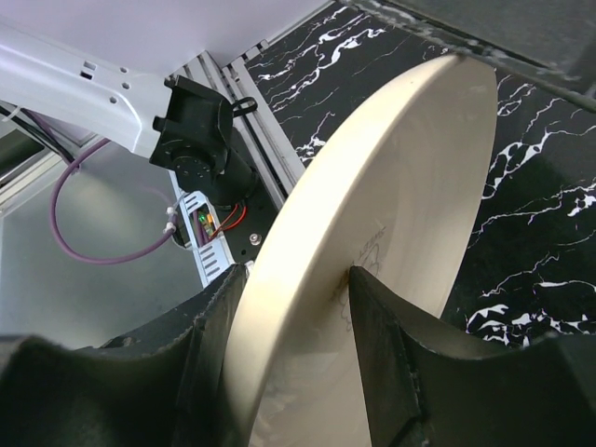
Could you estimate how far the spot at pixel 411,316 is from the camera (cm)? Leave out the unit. 9.3
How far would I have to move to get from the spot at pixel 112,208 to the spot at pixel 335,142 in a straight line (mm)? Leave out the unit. 533
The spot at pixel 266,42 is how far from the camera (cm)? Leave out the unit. 58.6
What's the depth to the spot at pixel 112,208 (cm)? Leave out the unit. 54.2
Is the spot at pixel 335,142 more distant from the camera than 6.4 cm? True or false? True.
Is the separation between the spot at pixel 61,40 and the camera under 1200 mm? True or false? True.
